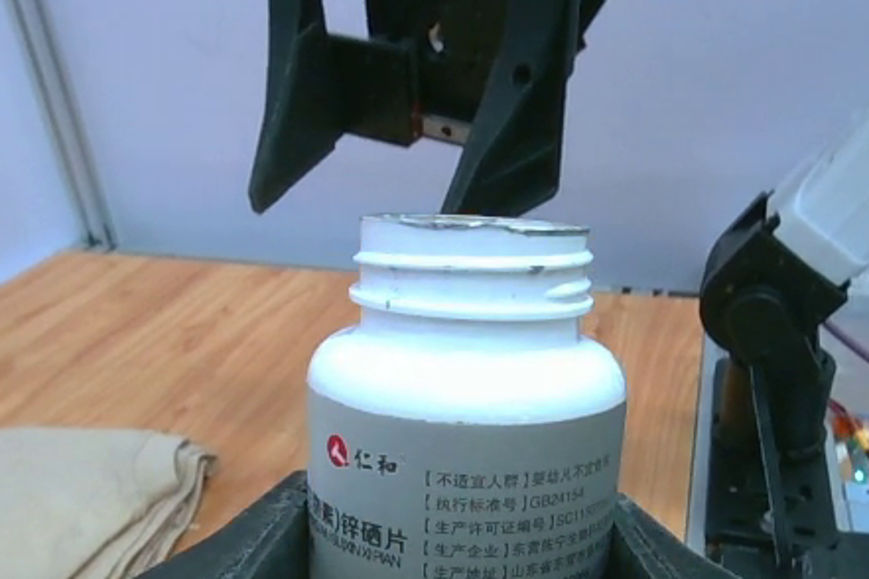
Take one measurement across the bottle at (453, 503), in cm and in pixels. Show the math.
Physical size ~ 4.6 cm
Edge pixels: (308, 503), (613, 503)
Size in the image = 613 - 308 = 305 px
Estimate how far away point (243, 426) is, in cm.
55.5
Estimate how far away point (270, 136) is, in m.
0.341
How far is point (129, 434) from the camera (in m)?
0.503
